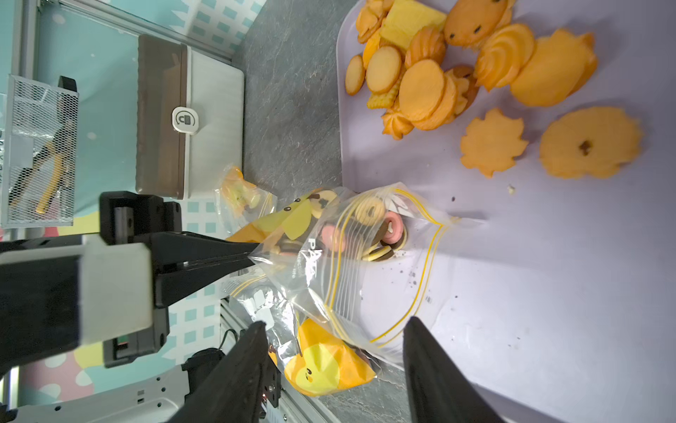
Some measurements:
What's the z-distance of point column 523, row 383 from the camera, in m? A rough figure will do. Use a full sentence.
The estimated depth of point column 523, row 383 from the camera is 0.17 meters.

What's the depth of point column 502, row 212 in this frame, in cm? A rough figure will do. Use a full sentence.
The distance between the lens and point column 502, row 212 is 18 centimeters.

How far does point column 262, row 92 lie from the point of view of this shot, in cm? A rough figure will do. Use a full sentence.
Seen from the camera, point column 262, row 92 lies at a depth of 54 centimeters.

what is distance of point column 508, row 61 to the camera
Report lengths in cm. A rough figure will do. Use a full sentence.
In this image, the depth of point column 508, row 61 is roughly 16 centimeters.

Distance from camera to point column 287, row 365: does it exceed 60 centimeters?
No

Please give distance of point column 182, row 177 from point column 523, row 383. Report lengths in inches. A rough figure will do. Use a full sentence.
A straight line from point column 182, row 177 to point column 523, row 383 would be 24 inches long.

